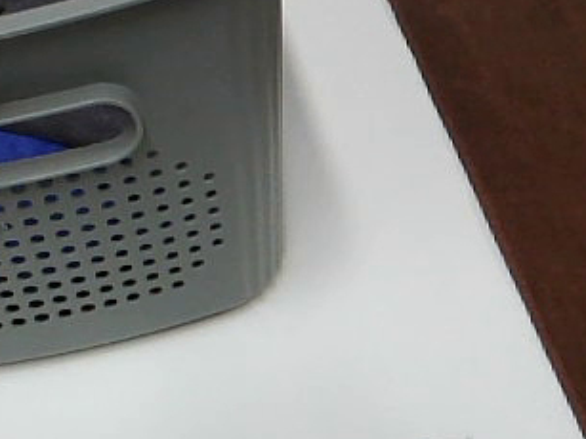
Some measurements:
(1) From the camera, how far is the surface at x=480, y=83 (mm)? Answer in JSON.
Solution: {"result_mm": 553}
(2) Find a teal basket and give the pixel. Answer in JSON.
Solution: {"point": null}
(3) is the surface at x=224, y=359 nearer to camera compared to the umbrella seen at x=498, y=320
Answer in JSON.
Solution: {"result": null}
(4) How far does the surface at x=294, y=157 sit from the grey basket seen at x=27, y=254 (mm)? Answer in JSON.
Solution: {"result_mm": 189}
